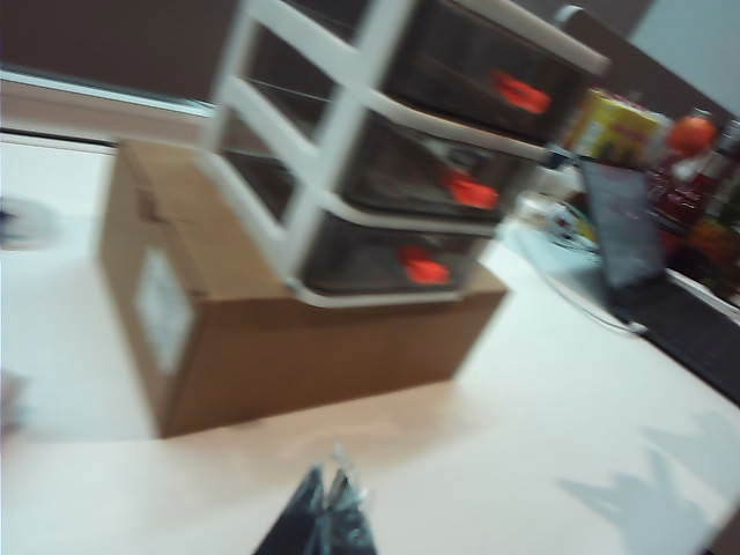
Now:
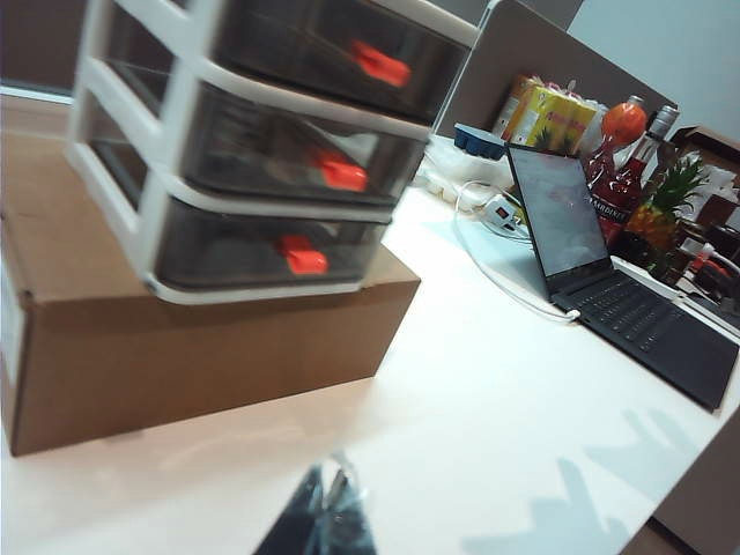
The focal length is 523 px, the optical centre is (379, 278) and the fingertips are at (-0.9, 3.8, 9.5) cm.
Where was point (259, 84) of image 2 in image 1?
[417, 113]
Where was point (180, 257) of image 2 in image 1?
[324, 264]
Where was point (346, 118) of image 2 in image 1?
[485, 142]
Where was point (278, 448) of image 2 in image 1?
[375, 443]
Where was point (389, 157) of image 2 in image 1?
[501, 175]
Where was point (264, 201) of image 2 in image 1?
[398, 216]
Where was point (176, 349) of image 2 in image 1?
[302, 347]
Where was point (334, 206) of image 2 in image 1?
[452, 220]
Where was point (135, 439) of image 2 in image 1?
[255, 428]
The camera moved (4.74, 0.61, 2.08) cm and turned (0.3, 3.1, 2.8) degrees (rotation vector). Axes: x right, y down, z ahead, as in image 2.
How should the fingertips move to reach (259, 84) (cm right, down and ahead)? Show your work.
Match in image 1: (417, 113)
Lens distortion: small
With the camera's turn undone = (417, 113) rotated by (-0.3, -3.1, -2.8) degrees = (381, 115)
Parallax in x = 381 - 259 = 122 px
Pixels from centre = 381 - 379 = 2 px
Depth = (focal length * move right - pixels from centre * move ahead) / parallax = (523 * 4.74 - 2 * 2.08) / 122 = (2479.02 - 4.16) / 122 = 2474.86 / 122 = 20.3 cm
Right of the camera = (x - centre x) * depth / focal length = (259 - 379) * 20.3 / 523 = -4.7 cm
Down from the camera = (y - centre y) * depth / focal length = (84 - 278) * 20.3 / 523 = -7.5 cm
From the fingertips = (right, down, depth) - fingertips = (-4.7, -7.5, 20.3) - (-0.9, 3.8, 9.5) = (-3.8, -11.3, 10.8) cm
Is that point where the fingertips would close? no
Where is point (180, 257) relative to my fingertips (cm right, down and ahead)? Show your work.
Match in image 1: (324, 264)
Lens distortion: small
With the camera's turn undone = (324, 264) rotated by (-0.3, -3.1, -2.8) degrees = (295, 270)
Parallax in x = 295 - 180 = 115 px
Pixels from centre = 295 - 379 = -84 px
Depth = (focal length * move right - pixels from centre * move ahead) / parallax = (523 * 4.74 - (-84) * 2.08) / 115 = (2479.02 - (-174.72)) / 115 = 2653.74 / 115 = 23.1 cm
Right of the camera = (x - centre x) * depth / focal length = (180 - 379) * 23.1 / 523 = -8.8 cm
Down from the camera = (y - centre y) * depth / focal length = (257 - 278) * 23.1 / 523 = -0.9 cm
From the fingertips = (right, down, depth) - fingertips = (-8.8, -0.9, 23.1) - (-0.9, 3.8, 9.5) = (-7.9, -4.7, 13.6) cm
Is that point where the fingertips would close? no
